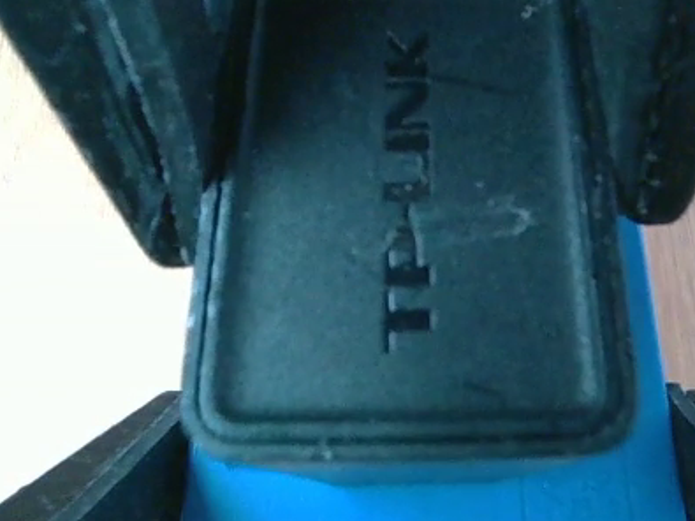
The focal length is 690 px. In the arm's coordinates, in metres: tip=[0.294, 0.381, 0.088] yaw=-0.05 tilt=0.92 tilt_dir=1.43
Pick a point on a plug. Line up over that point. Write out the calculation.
Plug: pixel (407, 305)
Spot straight below the gripper: (432, 430)
Error right in the picture ≈ -0.009 m
Error up in the picture ≈ 0.000 m
Picture right, in the arm's axes = (cos(yaw), sin(yaw)) = (cos(-0.05), sin(-0.05)) = (0.999, -0.050)
Picture up, in the arm's axes = (-sin(yaw), cos(yaw)) = (0.050, 0.999)
Move = error right · picture right + error up · picture up = -0.009 · (0.999, -0.050) + 0.000 · (0.050, 0.999) = (-0.009, 0.000) m
New position = tip + move = (0.294, 0.381) + (-0.009, 0.000) = (0.285, 0.381) m
Distance to move = √((-0.009)² + 0.000²) = 0.009 m
Lined up before the move (within 0.02 m)? 0.009 < 0.02, so yes
